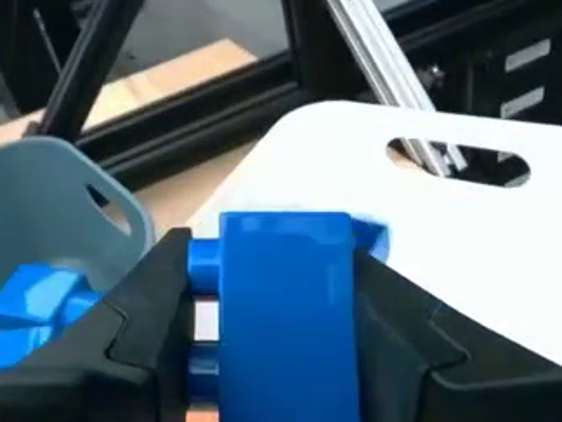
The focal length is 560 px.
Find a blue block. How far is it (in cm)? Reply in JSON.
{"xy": [290, 405], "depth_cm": 7.8}
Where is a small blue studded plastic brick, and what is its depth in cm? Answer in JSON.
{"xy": [28, 304], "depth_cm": 25.6}
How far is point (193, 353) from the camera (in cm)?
8.3
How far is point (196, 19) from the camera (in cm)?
286.9
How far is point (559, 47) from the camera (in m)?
0.44
